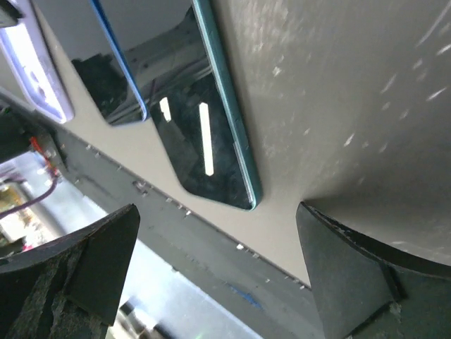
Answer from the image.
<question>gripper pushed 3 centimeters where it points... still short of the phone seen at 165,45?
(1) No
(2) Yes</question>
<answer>2</answer>
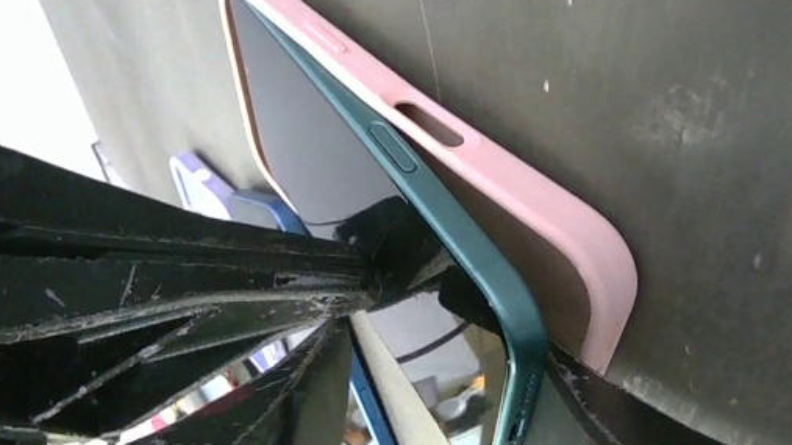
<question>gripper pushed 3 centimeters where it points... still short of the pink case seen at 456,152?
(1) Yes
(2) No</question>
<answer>2</answer>
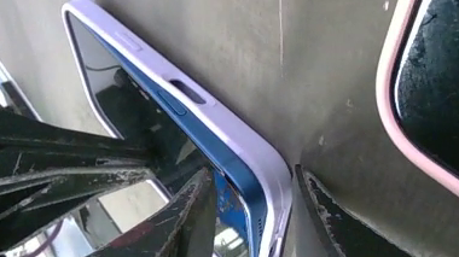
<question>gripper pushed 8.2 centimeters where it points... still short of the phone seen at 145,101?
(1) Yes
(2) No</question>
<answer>2</answer>
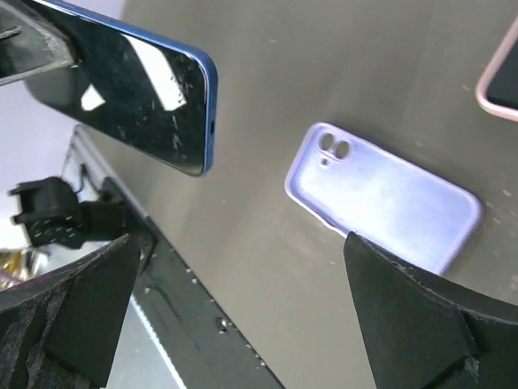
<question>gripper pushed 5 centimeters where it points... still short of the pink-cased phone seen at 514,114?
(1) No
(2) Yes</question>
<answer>2</answer>
